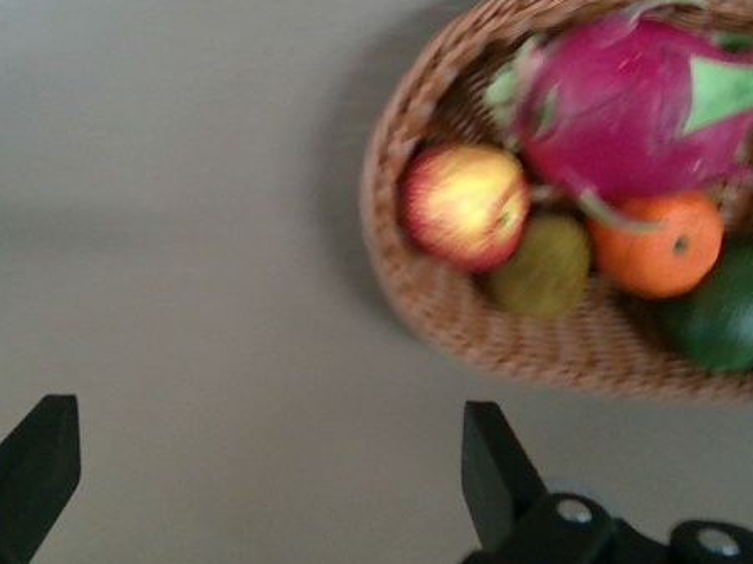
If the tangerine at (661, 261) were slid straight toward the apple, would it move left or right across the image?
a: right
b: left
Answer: b
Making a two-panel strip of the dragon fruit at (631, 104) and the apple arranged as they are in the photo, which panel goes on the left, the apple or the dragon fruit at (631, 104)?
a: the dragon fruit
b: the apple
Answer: b
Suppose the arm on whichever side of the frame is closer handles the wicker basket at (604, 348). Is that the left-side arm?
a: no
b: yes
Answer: a
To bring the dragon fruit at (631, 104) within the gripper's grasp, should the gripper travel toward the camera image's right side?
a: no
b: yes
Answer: b
